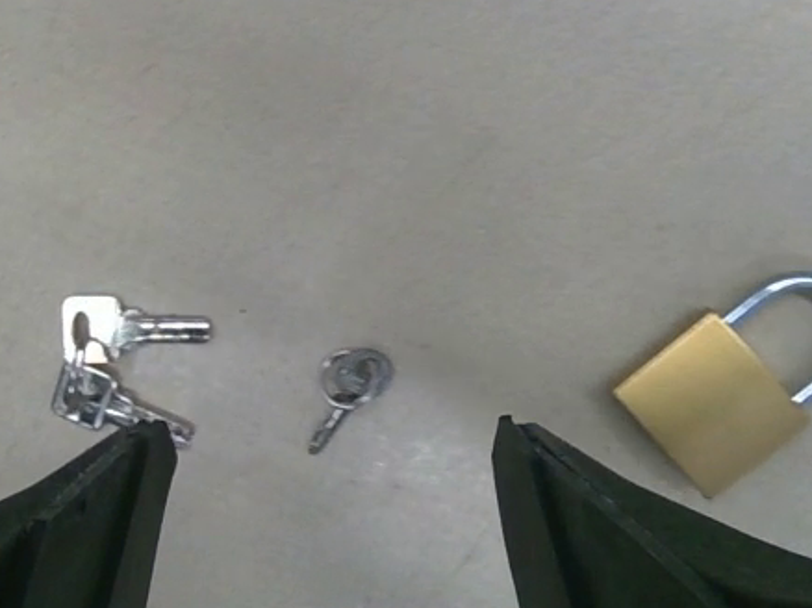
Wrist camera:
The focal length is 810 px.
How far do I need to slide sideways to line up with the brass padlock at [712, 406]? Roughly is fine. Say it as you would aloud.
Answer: right: nine centimetres
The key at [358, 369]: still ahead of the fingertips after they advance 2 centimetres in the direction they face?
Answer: yes
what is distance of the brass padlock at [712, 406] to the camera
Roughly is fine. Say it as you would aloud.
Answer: nineteen centimetres
